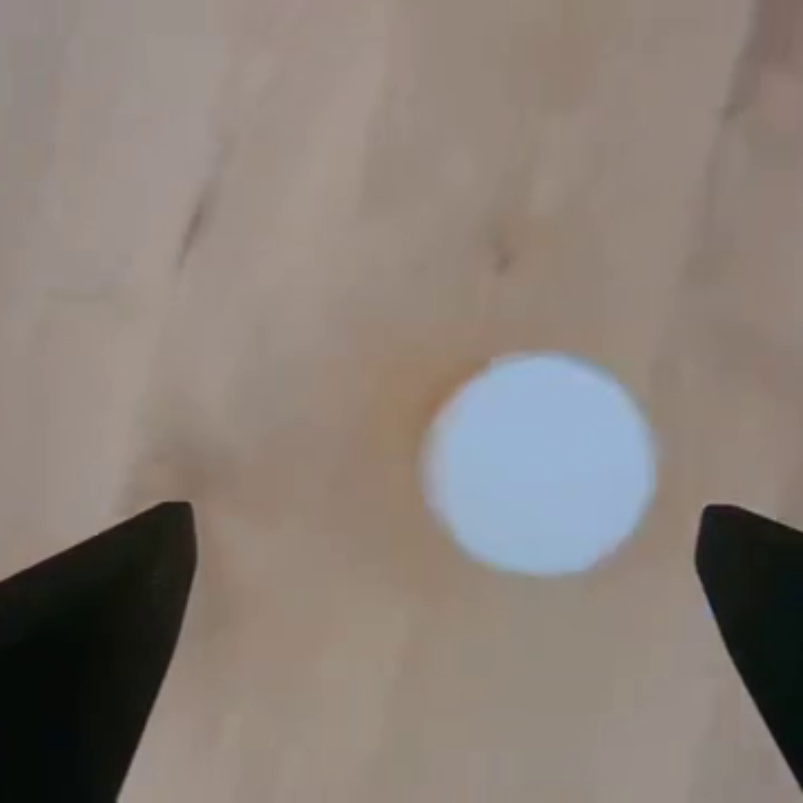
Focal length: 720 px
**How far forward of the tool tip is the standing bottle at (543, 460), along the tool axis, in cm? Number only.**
3.9

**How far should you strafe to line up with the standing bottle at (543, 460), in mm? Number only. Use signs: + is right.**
+28

